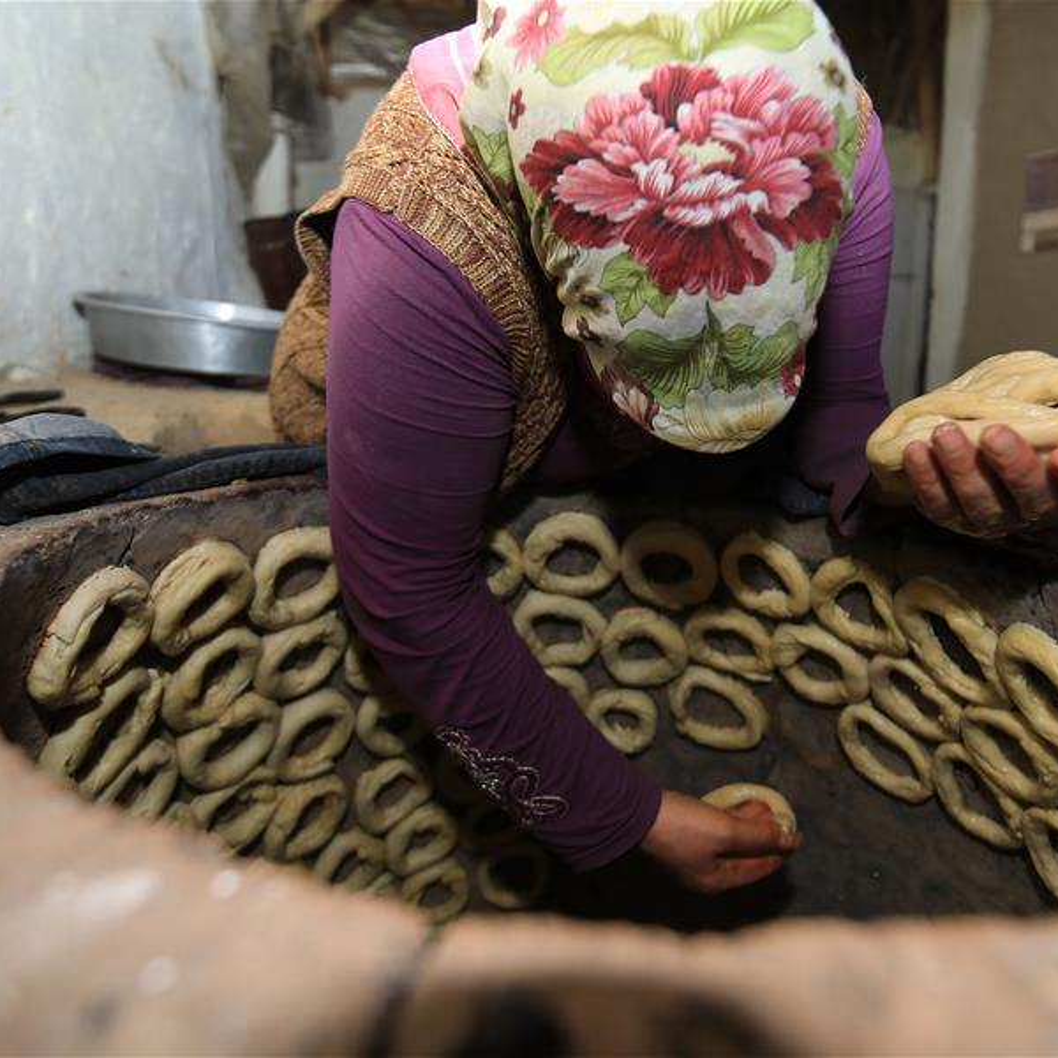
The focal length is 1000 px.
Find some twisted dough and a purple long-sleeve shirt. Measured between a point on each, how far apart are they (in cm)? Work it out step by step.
Twisted dough: at (1014, 404), depth: about 59.5 cm
Purple long-sleeve shirt: at (454, 478), depth: about 65.4 cm
Difference across the image: about 34.7 cm
Depth difference = 65.4 - 59.5 = 5.9 cm
Distance = sqrt(difference across the image^2 + depth difference^2) = sqrt(34.7^2 + 5.9^2) = 35.2 cm
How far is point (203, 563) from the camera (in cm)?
73.4
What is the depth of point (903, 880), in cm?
91.9
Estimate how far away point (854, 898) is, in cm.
97.3
